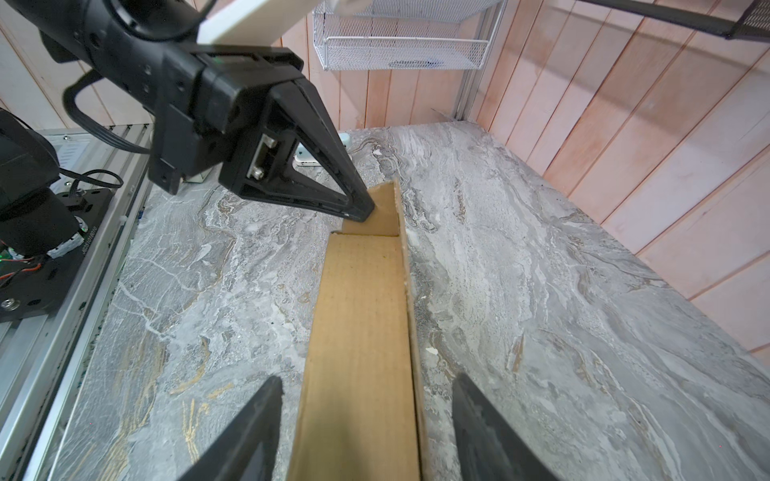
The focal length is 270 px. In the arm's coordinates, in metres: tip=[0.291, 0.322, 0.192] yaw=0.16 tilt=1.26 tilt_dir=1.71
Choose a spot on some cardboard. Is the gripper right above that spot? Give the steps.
Cardboard: pixel (359, 438)
Spot straight below the gripper: (365, 415)
Gap right in the picture: about -0.002 m
Gap up in the picture: about -0.008 m
Picture right, in the arm's axes = (cos(yaw), sin(yaw)) = (cos(0.16), sin(0.16)) = (0.987, 0.159)
Picture up, in the arm's axes = (-sin(yaw), cos(yaw)) = (-0.159, 0.987)
Move = gap right * picture right + gap up * picture up = -0.002 * (0.987, 0.159) + (-0.008) * (-0.159, 0.987) = (-0.001, -0.008) m
Goal = tip + move = (0.291, 0.322) + (-0.001, -0.008) = (0.290, 0.314) m
Distance to move = sqrt((-0.001)^2 + (-0.008)^2) = 0.008 m
Lined up (within 0.02 m)? 0.008 < 0.02, so yes
